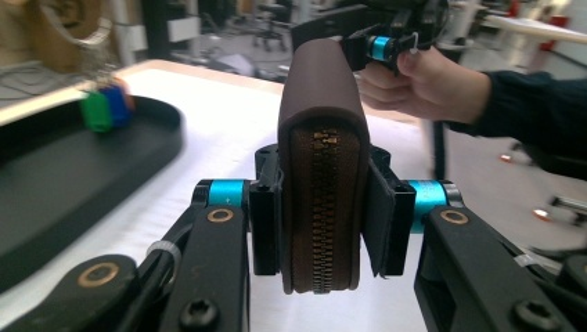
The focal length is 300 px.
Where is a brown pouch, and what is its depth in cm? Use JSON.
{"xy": [323, 132], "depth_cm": 7.9}
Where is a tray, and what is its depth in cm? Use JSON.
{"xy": [72, 169], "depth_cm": 29.2}
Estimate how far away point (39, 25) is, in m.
1.896
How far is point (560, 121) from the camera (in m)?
0.301
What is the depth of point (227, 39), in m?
3.433
